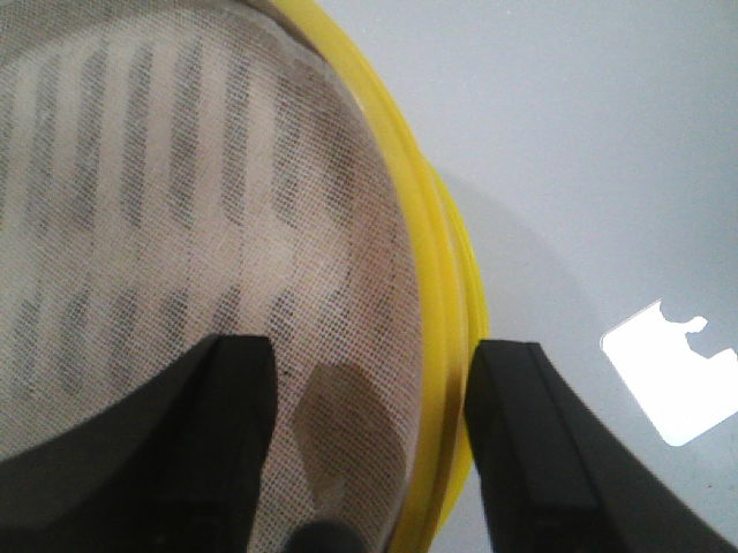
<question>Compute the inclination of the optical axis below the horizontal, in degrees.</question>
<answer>84 degrees.</answer>
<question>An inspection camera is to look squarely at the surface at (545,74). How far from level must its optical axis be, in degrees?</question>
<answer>90 degrees.</answer>
